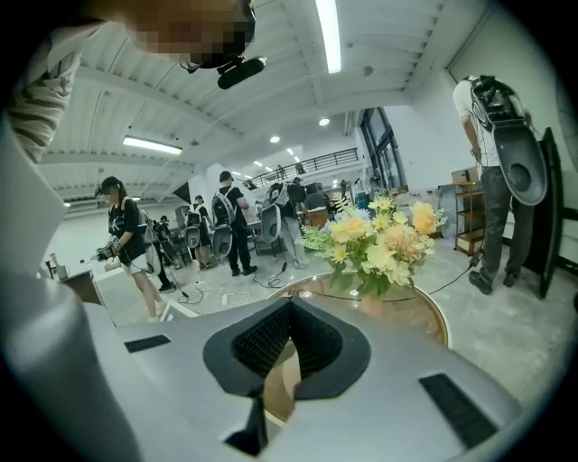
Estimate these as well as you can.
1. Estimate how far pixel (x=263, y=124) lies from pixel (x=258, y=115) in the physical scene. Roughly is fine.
approximately 0.3 m
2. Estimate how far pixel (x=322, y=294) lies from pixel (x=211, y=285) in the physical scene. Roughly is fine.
approximately 1.9 m
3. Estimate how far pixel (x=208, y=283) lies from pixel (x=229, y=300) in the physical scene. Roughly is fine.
approximately 0.8 m
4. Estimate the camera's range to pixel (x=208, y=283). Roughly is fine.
approximately 1.9 m
